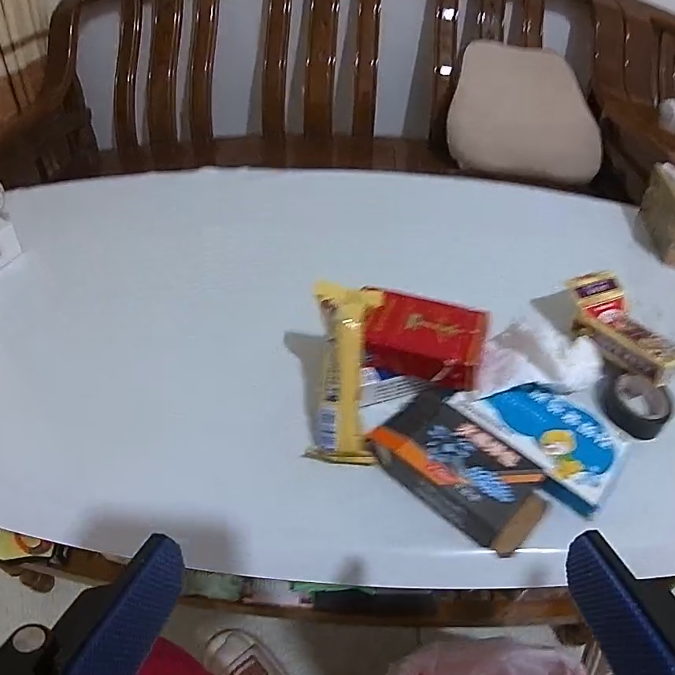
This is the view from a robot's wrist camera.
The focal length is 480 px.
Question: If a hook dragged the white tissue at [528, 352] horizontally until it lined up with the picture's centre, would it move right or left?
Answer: left

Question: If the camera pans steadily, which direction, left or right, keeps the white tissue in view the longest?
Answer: right

